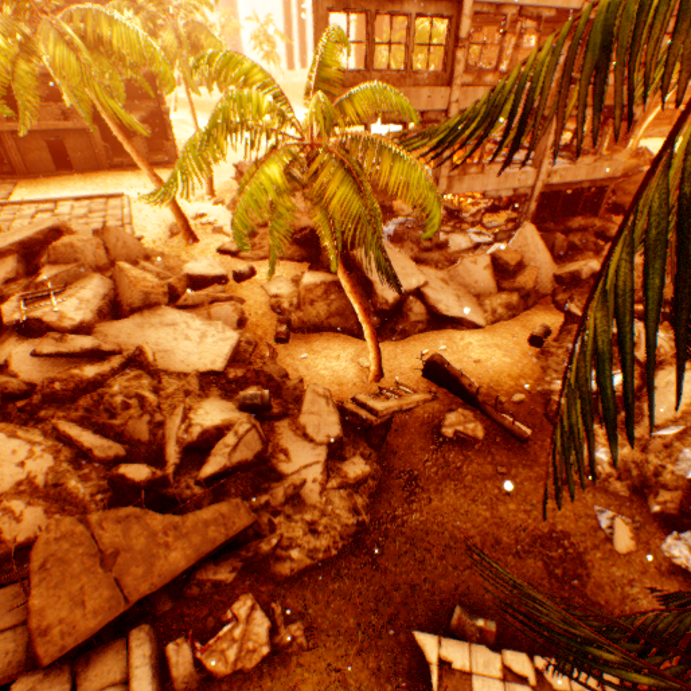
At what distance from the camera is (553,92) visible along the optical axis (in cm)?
1653

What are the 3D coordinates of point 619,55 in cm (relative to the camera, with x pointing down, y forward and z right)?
(-170, 250, 161)

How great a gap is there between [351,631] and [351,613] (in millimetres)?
354

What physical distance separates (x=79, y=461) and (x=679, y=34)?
11.5 m

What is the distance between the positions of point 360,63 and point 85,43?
60.7 metres

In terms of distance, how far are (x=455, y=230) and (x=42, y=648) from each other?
19934 millimetres

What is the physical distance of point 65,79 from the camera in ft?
55.7

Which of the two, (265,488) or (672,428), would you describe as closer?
(265,488)

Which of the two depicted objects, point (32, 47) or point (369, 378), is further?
point (32, 47)

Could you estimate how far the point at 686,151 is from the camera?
0.97m

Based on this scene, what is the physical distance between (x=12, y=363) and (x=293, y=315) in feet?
27.2

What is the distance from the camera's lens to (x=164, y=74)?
1777 cm

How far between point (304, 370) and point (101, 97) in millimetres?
12229

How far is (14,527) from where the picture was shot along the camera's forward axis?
8.70 metres

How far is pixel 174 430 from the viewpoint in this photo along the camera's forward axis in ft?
33.1

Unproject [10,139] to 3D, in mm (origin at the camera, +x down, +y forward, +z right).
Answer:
(-13362, 29668, -21750)

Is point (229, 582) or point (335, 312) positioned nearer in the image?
point (229, 582)

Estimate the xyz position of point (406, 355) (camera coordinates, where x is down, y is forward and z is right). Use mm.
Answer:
(366, 14336, 2082)

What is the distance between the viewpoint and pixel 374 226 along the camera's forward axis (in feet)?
27.9

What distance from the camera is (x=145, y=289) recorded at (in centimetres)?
1424

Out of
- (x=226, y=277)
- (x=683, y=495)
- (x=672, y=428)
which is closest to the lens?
(x=683, y=495)

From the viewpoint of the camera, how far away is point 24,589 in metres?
7.36

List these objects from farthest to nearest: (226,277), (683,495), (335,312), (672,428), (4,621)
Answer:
(226,277)
(335,312)
(672,428)
(683,495)
(4,621)
